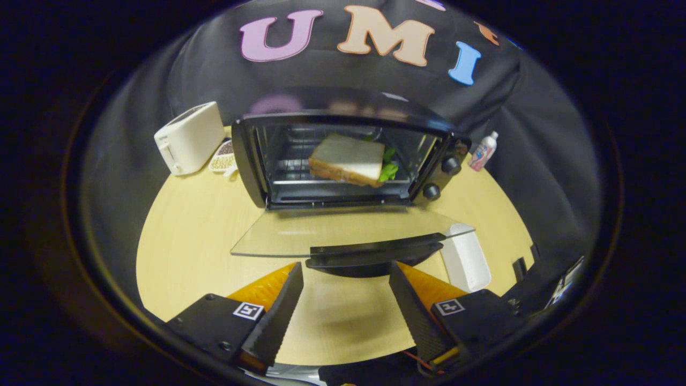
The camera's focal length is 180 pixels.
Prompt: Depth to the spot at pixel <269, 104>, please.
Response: around 181 mm

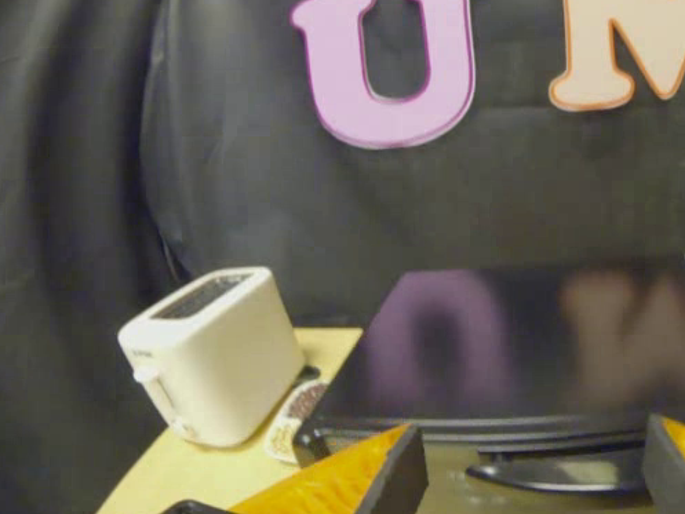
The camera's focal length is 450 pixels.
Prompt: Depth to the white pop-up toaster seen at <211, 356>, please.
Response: around 456 mm

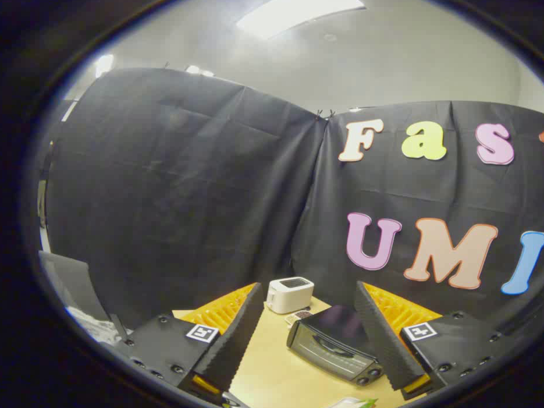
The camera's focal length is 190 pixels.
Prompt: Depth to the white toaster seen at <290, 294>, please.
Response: around 744 mm

